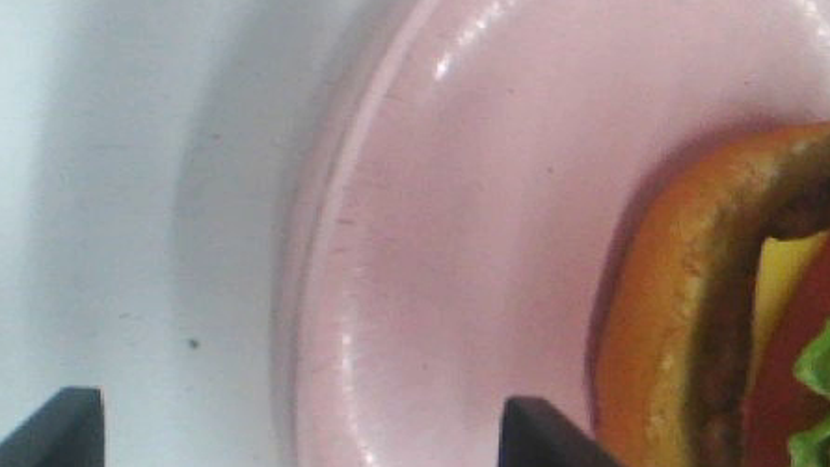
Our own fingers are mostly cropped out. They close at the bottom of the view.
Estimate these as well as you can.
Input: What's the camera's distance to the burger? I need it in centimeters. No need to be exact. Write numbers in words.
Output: Eighteen centimetres.
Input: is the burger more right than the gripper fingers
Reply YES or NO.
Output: YES.
